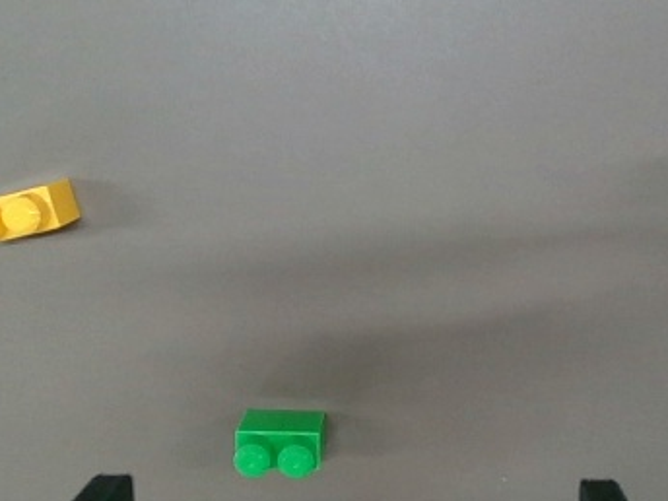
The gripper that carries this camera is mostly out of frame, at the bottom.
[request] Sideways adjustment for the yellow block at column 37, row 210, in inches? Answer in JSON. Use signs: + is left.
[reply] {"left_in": 9.7}
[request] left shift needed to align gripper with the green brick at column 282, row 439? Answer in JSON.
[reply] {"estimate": true}
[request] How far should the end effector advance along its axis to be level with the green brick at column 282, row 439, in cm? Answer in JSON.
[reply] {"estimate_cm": 38.0}
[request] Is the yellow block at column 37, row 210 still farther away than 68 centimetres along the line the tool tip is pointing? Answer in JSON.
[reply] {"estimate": false}
